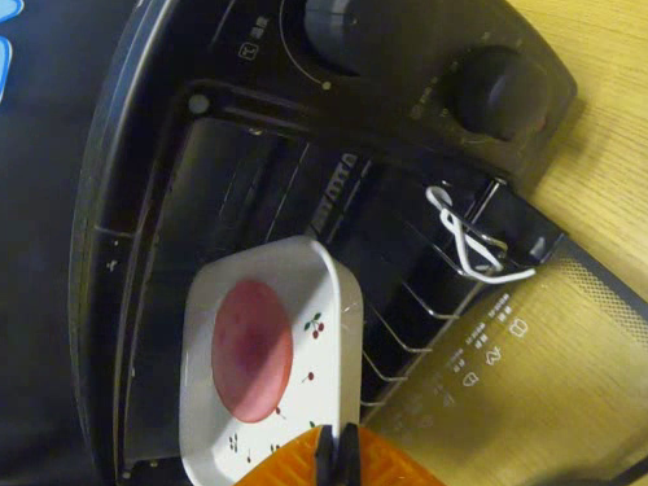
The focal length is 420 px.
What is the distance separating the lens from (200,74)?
8.8 cm

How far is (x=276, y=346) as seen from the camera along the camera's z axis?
166 mm

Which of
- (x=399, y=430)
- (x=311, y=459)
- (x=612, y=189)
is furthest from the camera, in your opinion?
(x=399, y=430)

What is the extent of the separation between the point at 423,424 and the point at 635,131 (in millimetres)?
217

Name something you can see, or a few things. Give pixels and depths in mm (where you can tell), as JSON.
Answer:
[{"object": "wire rack", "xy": [416, 297]}, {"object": "white square plate", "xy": [220, 427]}, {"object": "black toaster oven", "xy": [287, 33], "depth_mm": 89}]

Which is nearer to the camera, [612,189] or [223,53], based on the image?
[223,53]

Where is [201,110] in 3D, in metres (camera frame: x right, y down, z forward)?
(-0.030, -0.037, 0.094)

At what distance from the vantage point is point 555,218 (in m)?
0.18

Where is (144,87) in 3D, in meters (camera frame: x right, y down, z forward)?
(-0.042, -0.041, 0.083)

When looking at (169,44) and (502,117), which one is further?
(502,117)

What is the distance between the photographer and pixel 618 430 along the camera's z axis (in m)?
0.13

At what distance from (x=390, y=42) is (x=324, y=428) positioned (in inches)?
5.20

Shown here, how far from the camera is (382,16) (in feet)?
0.28

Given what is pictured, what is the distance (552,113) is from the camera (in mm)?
156

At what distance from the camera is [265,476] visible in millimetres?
100

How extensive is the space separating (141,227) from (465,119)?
0.349 feet

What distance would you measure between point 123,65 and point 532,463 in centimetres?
24.0

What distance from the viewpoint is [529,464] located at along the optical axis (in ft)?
0.52
